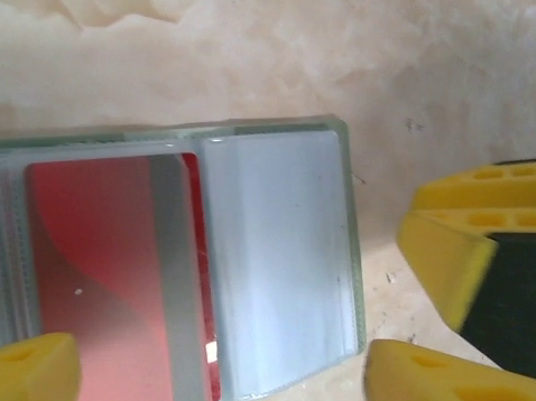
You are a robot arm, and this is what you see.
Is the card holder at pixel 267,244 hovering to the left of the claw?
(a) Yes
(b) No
b
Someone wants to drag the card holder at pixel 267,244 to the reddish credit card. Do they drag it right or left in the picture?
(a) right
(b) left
b
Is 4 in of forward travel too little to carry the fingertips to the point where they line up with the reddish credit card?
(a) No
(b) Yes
a
